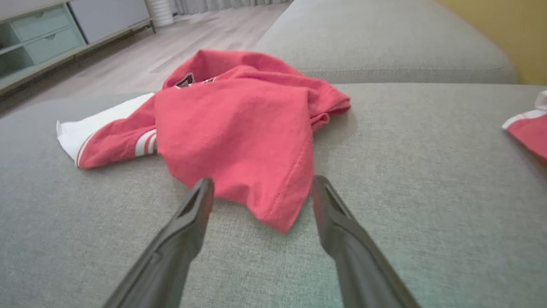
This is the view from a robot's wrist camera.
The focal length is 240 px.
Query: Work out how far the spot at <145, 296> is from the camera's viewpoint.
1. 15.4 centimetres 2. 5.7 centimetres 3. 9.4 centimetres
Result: 2
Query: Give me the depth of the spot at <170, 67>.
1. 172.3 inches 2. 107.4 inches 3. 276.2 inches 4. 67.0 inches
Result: 4
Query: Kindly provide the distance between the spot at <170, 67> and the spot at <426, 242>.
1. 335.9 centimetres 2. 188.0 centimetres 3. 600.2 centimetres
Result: 2
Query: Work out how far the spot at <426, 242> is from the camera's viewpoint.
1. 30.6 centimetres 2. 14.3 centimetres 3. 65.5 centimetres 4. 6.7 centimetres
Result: 2
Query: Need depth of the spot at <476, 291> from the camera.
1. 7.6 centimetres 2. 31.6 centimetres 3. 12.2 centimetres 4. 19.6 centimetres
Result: 3
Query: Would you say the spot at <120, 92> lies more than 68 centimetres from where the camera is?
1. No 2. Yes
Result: 2
